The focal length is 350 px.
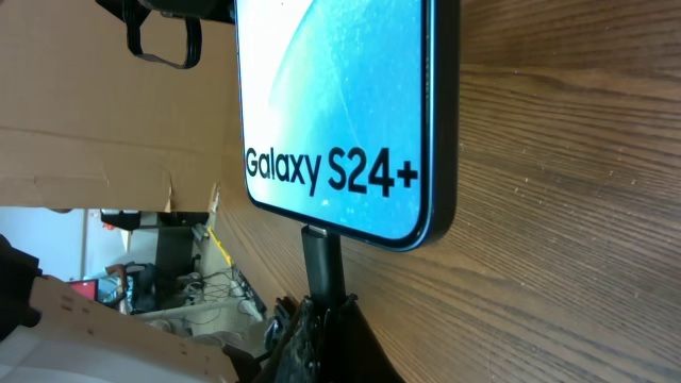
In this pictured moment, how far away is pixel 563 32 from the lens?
251 millimetres

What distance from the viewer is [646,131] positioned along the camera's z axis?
0.692 ft

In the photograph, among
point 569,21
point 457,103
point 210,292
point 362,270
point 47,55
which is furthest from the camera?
point 210,292

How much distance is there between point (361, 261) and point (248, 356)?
6.38 inches

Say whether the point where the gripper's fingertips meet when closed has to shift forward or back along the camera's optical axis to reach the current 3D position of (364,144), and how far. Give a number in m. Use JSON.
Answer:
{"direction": "back", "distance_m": 0.030}

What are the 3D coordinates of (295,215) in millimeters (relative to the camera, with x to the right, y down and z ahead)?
(-11, 6, 88)

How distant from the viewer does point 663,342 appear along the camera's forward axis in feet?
0.66

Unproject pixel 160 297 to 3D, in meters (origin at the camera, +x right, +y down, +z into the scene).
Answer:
(-1.602, 0.970, 3.102)

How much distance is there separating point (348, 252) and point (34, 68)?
0.64m

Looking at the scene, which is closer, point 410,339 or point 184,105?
point 410,339

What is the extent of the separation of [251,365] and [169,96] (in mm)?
601

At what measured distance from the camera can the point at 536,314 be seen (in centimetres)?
25.6

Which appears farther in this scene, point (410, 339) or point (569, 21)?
point (410, 339)

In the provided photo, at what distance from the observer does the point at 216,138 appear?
814 millimetres

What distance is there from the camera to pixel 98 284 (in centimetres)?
300.0

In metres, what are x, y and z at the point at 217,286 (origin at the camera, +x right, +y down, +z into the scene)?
(-1.137, 0.917, 3.269)

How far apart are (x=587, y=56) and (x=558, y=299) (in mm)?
172

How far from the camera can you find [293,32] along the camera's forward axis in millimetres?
81

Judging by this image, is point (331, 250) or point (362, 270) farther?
point (362, 270)

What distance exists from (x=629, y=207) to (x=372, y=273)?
247 mm

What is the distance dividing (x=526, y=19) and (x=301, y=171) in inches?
11.00

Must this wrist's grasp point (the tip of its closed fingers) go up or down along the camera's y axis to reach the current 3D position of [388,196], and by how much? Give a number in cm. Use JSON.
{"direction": "up", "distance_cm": 3.4}

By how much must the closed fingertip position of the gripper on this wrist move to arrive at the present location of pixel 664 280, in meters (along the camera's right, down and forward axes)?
(0.193, 0.018, 0.107)

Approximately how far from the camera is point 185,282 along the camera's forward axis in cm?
328.3

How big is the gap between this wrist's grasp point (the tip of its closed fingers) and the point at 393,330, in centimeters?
30.2

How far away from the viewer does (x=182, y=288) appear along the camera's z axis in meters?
3.24

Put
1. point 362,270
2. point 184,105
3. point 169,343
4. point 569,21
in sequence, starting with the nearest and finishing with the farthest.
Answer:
point 569,21 < point 169,343 < point 362,270 < point 184,105
